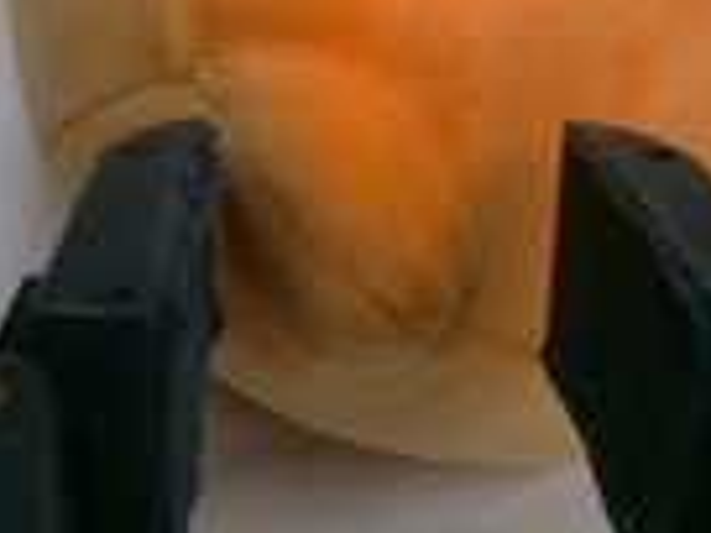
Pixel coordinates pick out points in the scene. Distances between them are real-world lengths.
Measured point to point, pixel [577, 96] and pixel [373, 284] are 3 centimetres apart.
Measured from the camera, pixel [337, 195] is 10 centimetres away.
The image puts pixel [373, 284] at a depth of 10 centimetres.
